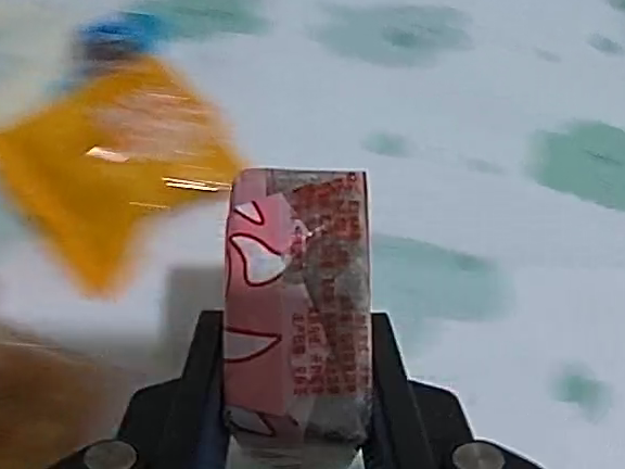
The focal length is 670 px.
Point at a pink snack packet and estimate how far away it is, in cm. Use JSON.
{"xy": [300, 228], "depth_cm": 11.2}
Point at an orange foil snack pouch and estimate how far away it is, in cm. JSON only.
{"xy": [130, 144], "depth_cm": 20.6}
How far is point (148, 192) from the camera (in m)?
0.20
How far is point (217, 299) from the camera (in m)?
0.20
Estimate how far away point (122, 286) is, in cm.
20.1
